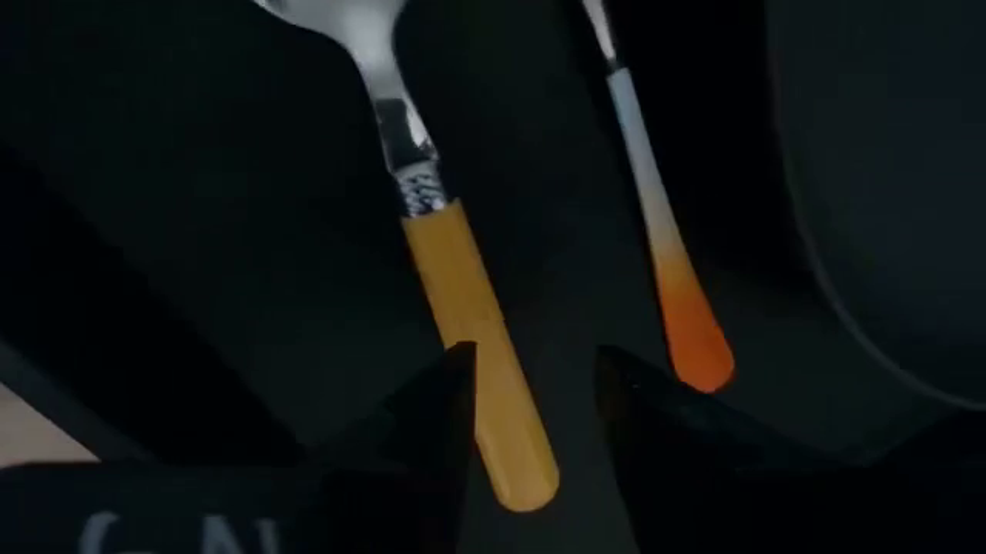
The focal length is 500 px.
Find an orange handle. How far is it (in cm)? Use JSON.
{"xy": [512, 437], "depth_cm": 12.0}
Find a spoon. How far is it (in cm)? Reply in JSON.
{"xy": [433, 213], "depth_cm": 11.2}
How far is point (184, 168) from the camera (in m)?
0.109
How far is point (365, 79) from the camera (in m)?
0.107
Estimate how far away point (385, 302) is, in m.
0.133
